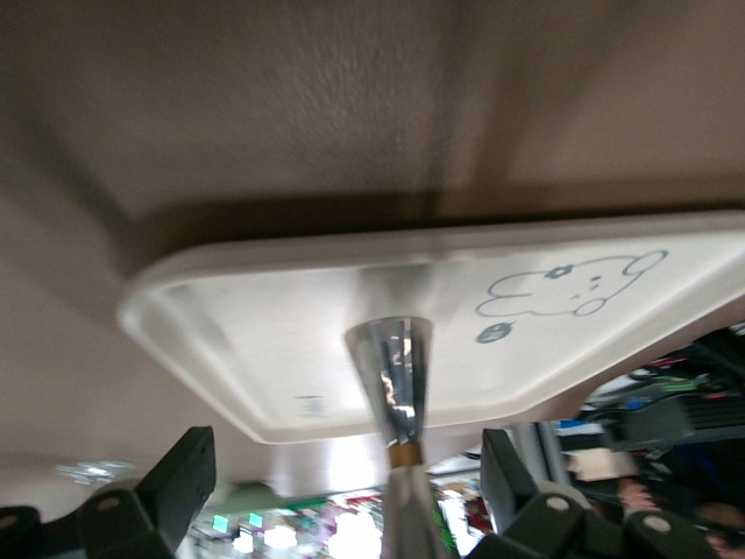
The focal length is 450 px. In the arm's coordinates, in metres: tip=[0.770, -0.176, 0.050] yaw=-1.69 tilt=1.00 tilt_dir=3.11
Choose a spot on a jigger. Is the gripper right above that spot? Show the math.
Jigger: at (389, 348)
Going straight down, the gripper lands at: (333, 326)
Gap right in the image ≈ 0.022 m
Gap up in the image ≈ -0.004 m
Image right, in the arm's axes = (cos(yaw), sin(yaw)) = (cos(-1.69), sin(-1.69)) = (-0.119, -0.993)
Image up, in the arm's axes = (-sin(yaw), cos(yaw)) = (0.993, -0.119)
Move = gap right × image right + gap up × image up = 0.022 × (-0.119, -0.993) + (-0.004) × (0.993, -0.119) = (-0.007, -0.021) m
Goal = tip + move = (0.770, -0.176) + (-0.007, -0.021) = (0.763, -0.197) m
Distance to move = √((-0.007)² + (-0.021)²) = 0.022 m
Lined up (within 0.02 m)? 0.022 ≥ 0.02, so no
